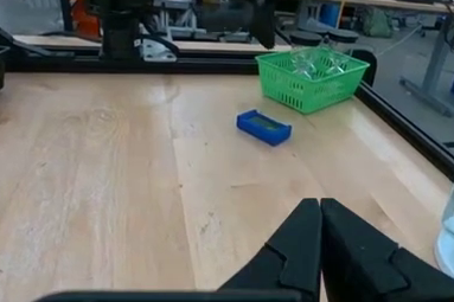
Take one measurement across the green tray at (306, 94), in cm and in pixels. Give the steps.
Physical size ≈ 15.6 cm
Edges: (261, 86), (362, 75)
Size in pixels = √((362 - 261)² + (86 - 75)²) = 102 px
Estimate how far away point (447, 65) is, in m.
3.376
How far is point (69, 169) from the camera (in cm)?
37.2
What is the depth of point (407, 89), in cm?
308.0
